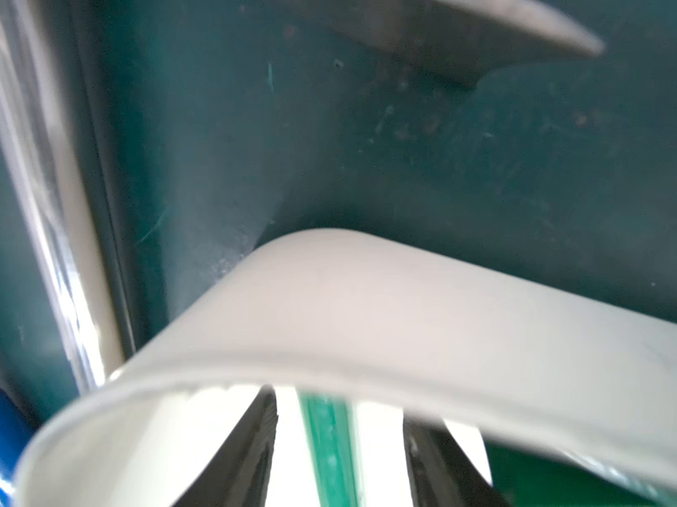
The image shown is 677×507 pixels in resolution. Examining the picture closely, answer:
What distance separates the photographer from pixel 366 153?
0.095m

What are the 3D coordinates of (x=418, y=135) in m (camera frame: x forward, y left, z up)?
(0.091, -0.026, 0.036)

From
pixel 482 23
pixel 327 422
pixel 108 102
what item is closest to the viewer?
pixel 482 23

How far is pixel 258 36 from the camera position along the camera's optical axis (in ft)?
0.281

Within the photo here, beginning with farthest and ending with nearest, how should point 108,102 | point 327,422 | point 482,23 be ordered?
1. point 327,422
2. point 108,102
3. point 482,23

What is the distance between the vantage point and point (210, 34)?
0.087 metres

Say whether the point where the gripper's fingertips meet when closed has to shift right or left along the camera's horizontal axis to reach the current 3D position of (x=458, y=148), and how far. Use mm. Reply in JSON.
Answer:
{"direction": "right", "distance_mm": 38}

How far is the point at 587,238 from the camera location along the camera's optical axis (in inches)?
3.82

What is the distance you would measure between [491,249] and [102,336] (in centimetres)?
15.2

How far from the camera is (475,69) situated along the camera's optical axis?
0.083 meters

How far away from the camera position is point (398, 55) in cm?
8.4

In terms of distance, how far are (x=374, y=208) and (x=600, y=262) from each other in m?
0.082

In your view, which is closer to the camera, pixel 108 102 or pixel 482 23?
pixel 482 23

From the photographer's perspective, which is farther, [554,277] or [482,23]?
[554,277]

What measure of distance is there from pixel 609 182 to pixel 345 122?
8.7 centimetres

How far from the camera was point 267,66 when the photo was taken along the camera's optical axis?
0.088 meters

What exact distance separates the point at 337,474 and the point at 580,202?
14.3 cm

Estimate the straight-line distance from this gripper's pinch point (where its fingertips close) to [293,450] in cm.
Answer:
6.8

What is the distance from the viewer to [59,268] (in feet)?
0.328

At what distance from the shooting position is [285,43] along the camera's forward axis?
86mm

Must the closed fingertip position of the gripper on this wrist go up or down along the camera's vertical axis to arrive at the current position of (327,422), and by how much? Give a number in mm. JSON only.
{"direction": "down", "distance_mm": 18}

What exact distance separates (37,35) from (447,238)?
0.133 m

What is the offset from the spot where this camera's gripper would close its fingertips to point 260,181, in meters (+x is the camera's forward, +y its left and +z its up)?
(0.006, 0.029, 0.073)

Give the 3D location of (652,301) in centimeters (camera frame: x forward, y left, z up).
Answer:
(10.3, -11.4, -1.6)

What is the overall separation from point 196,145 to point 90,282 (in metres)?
0.060

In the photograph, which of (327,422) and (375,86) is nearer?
(375,86)

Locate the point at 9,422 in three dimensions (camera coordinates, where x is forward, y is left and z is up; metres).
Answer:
(0.153, 0.174, -0.084)
